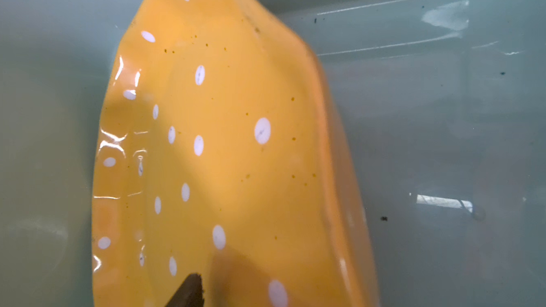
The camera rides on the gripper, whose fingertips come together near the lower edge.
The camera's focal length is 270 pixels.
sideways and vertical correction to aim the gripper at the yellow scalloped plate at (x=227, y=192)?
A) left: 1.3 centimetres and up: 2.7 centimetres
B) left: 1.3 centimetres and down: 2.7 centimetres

A

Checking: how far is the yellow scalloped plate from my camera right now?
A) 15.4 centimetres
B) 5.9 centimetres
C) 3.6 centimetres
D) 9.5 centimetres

D

